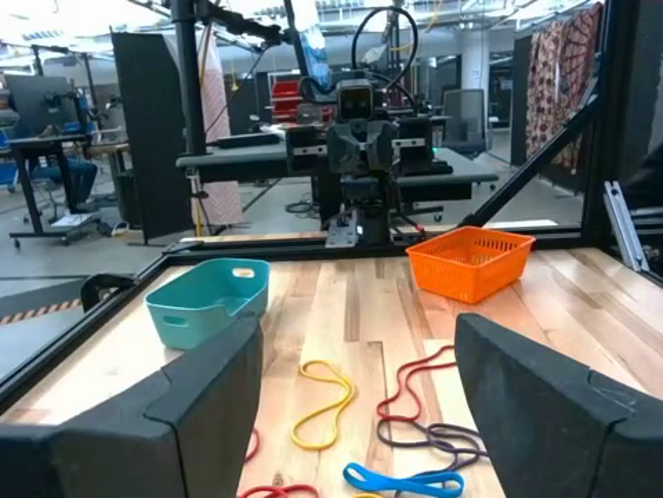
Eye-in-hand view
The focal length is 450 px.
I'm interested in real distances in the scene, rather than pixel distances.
| est. distance the spot at pixel (655, 309) to the spot at pixel (162, 311) | 22.2 inches |
| the spot at pixel (613, 46) distance from the spot at pixel (300, 328) | 23.5 inches |
| the spot at pixel (613, 46) distance to camera | 25.5 inches |
| the spot at pixel (625, 411) z distance from camera | 2.4 inches |
| Euclidean the spot at pixel (97, 121)–the spot at pixel (549, 417) | 200.0 inches |
| the spot at pixel (162, 311) distance from viewpoint | 18.9 inches |
| the spot at pixel (97, 121) vs the spot at pixel (549, 417) closest | the spot at pixel (549, 417) |
